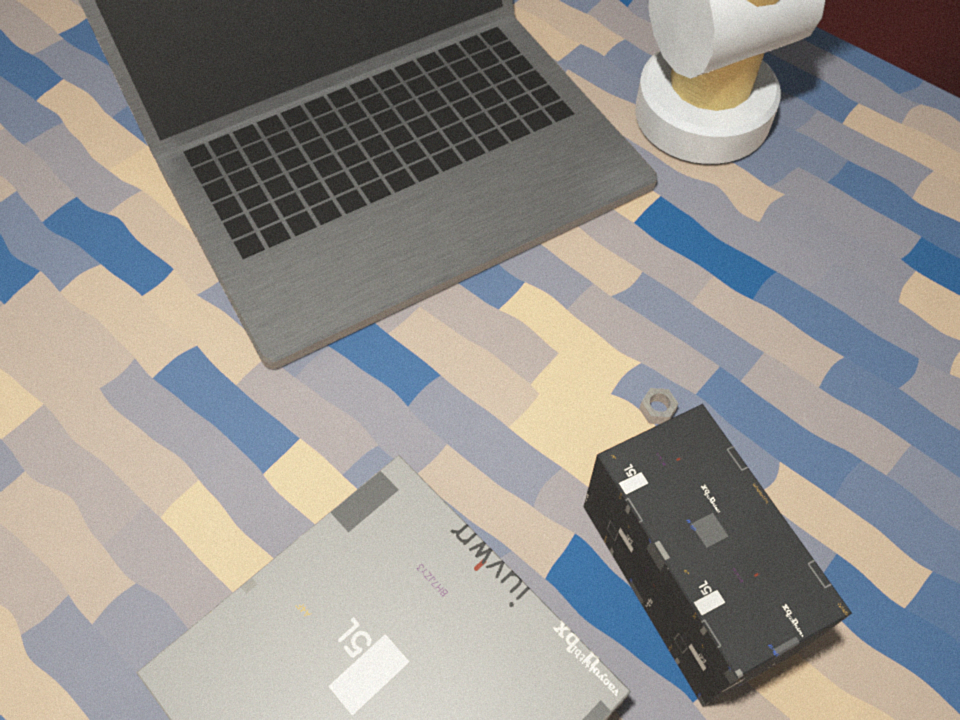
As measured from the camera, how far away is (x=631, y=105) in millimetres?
678

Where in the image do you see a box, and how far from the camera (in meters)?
[383,628], 0.441 meters

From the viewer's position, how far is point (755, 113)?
2.048 feet

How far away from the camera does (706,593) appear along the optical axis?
0.413 m

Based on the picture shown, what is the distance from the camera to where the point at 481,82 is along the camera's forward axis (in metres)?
0.673

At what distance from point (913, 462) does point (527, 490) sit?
0.754ft

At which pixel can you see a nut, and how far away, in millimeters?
(662, 398), 544 millimeters

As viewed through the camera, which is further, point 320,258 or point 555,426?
point 320,258

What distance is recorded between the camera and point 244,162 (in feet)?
2.077

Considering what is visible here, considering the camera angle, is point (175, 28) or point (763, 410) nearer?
point (763, 410)

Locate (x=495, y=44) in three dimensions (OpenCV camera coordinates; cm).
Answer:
(1.2, -24.7, 69.6)

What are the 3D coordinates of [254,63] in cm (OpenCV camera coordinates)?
(-16.2, -21.3, 63.7)

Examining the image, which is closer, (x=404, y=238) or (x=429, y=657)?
(x=429, y=657)

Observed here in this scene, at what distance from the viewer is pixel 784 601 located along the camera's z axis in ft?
1.348

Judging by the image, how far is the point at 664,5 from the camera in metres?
0.584

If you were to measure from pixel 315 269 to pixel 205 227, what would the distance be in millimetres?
86

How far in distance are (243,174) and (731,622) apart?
0.437 m

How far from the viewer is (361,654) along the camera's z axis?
435mm

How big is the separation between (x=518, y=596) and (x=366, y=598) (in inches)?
3.02
